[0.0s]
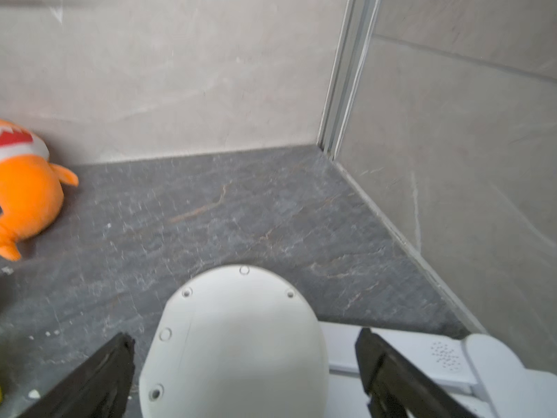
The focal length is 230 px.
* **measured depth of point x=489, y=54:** 11.0 inches
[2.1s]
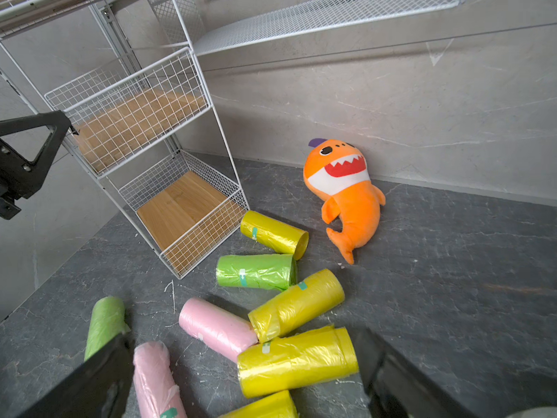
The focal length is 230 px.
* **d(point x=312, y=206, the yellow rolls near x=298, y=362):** 11.4 inches
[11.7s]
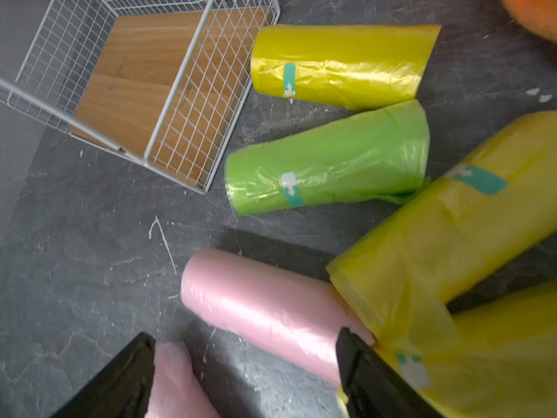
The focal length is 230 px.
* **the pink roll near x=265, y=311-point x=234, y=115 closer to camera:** The pink roll near x=265, y=311
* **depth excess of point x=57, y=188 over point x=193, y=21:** 1.8 inches
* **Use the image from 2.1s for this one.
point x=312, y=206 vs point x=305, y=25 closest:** Point x=305, y=25
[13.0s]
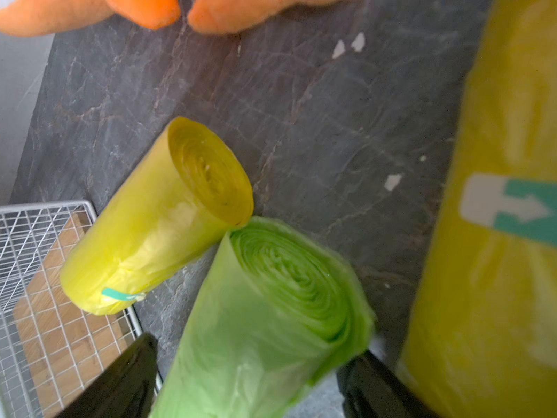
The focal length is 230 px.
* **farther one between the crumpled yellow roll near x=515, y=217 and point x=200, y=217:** Point x=200, y=217
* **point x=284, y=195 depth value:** 4.5 inches
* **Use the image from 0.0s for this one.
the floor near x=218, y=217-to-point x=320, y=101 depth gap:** 5.8 inches
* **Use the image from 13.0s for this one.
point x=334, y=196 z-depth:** 4.1 inches
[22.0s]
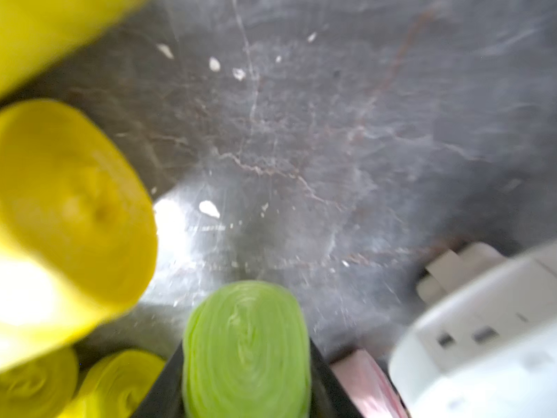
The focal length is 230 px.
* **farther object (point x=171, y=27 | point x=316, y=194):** Point x=316, y=194
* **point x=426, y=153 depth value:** 3.9 inches
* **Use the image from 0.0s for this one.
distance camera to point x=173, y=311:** 6.9 inches
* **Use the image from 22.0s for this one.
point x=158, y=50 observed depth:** 2.4 inches
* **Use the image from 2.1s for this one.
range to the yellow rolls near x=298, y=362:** 11.2 inches
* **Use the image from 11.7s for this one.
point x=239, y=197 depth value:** 6.9 inches
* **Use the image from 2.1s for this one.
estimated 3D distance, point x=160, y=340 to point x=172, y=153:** 25.2 inches
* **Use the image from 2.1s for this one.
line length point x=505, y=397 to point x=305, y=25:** 18.3 inches
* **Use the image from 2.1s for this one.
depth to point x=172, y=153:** 32.8 inches
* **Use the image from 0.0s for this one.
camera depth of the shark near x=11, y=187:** 9.5 inches
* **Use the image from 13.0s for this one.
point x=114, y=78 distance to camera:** 6.2 inches
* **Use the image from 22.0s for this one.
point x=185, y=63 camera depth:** 2.5 inches
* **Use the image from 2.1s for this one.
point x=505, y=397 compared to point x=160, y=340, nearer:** Point x=505, y=397
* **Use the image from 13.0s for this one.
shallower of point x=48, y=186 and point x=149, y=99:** Point x=149, y=99
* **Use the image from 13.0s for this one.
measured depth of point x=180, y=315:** 6.1 inches
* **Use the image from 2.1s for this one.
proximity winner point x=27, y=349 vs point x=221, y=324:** Point x=221, y=324
